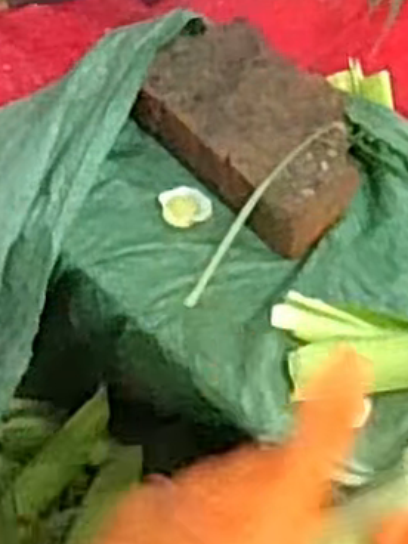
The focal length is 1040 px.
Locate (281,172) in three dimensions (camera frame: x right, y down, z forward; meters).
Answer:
(0.052, -0.068, 0.706)

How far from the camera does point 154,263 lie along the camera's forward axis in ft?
2.405

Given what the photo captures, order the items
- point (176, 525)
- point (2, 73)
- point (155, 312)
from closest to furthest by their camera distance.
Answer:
1. point (176, 525)
2. point (155, 312)
3. point (2, 73)

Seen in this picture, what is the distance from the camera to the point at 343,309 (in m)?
0.695

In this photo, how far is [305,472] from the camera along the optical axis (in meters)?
0.397

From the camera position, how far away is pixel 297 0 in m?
0.898

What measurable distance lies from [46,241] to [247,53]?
0.209 m

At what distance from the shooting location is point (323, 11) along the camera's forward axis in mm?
896

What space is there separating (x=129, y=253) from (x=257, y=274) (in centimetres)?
9.2

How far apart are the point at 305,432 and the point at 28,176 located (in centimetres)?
39.8

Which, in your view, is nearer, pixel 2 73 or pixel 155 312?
pixel 155 312

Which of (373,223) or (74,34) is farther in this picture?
(74,34)

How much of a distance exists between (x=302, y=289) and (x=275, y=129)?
116mm

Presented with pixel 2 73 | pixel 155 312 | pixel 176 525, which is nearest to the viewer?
pixel 176 525

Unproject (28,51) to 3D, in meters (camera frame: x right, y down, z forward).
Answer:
(-0.147, -0.186, 0.856)

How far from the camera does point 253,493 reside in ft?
1.295

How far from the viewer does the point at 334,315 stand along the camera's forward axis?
2.243 feet

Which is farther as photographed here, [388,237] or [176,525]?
[388,237]

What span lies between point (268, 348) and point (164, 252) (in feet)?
0.353

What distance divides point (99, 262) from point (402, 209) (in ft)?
0.707

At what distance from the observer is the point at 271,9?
34.99 inches

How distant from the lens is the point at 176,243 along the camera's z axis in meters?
0.743

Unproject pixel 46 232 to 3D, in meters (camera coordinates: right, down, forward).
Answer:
(-0.112, -0.028, 0.740)
